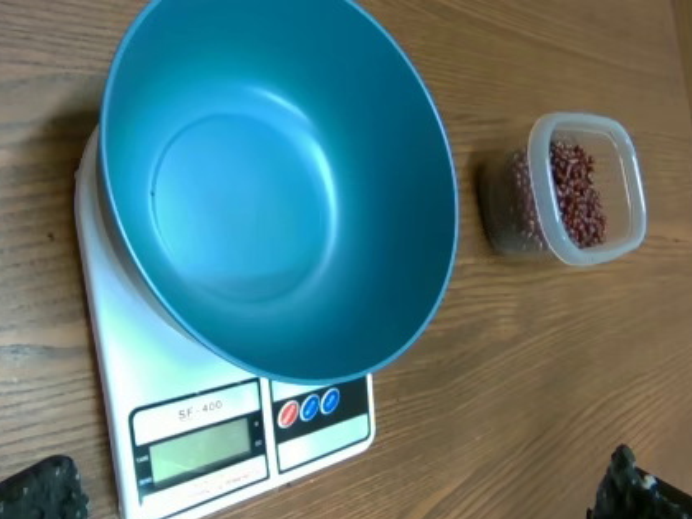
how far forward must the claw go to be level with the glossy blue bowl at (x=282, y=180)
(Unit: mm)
about 204 mm
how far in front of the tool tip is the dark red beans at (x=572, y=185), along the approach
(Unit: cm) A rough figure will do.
about 38 cm
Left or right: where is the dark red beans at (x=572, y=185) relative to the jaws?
right
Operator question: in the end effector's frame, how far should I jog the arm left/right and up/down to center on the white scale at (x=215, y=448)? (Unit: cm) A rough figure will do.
left by 7 cm; down by 11 cm
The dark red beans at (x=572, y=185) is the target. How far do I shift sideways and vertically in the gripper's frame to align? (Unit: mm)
right by 191 mm; down by 42 mm
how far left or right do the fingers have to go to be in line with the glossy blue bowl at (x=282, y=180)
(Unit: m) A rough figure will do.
left by 0.03 m
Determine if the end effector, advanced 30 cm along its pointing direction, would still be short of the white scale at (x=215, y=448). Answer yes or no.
no
